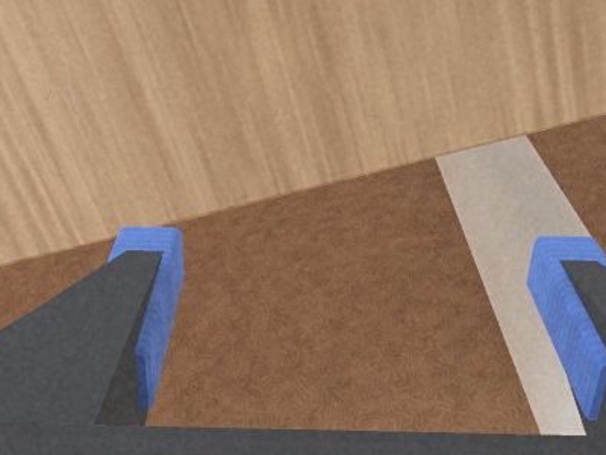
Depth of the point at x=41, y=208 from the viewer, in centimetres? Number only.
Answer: 24.9
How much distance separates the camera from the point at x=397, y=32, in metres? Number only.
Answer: 0.221
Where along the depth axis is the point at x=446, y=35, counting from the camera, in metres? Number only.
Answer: 0.222
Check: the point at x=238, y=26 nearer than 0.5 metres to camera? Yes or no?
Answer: Yes
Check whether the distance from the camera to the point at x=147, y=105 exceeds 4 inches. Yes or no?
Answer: Yes
